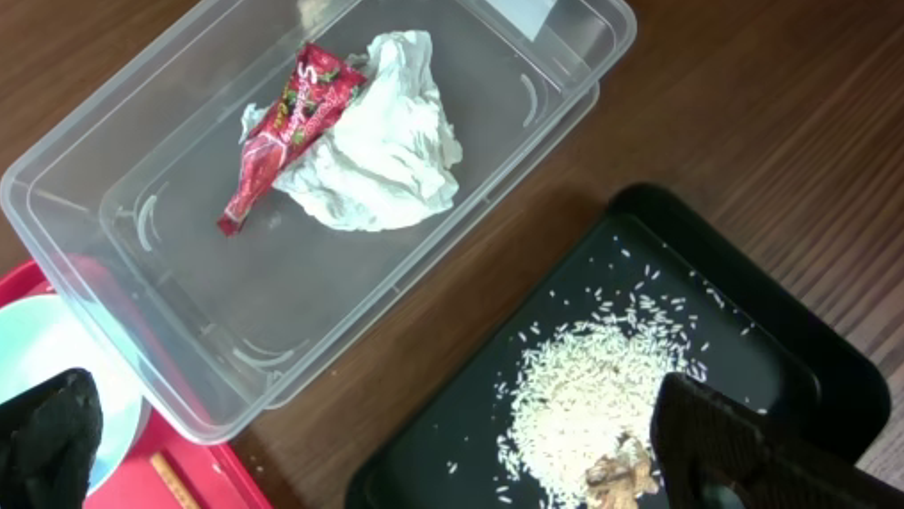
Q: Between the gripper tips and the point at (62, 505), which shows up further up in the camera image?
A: the gripper tips
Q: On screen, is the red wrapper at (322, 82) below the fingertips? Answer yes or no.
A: no
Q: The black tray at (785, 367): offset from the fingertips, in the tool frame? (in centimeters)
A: 25.8 cm to the right, 18.2 cm down, 21.2 cm forward
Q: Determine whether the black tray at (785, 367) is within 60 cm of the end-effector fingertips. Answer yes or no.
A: yes
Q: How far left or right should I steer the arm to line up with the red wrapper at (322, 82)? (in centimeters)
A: 3.7 cm to the left
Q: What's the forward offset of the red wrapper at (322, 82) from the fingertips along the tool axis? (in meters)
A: 0.303 m
